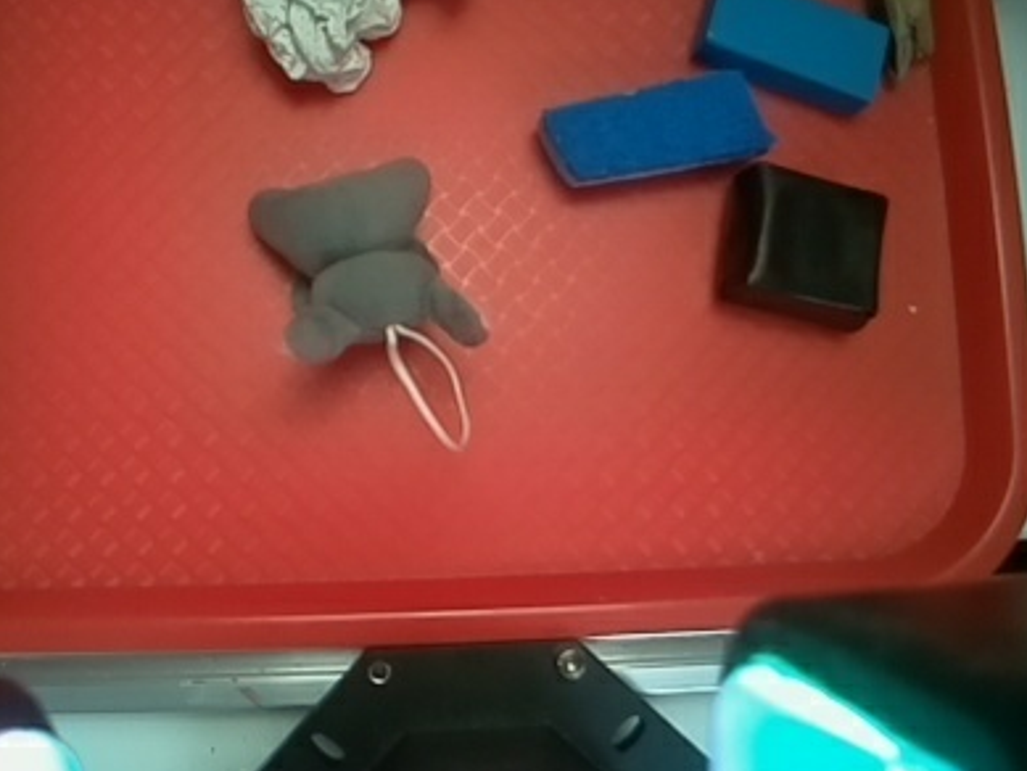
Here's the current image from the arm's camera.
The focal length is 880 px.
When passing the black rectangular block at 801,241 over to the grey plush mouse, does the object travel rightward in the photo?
no
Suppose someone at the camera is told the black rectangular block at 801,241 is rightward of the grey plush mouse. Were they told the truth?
yes
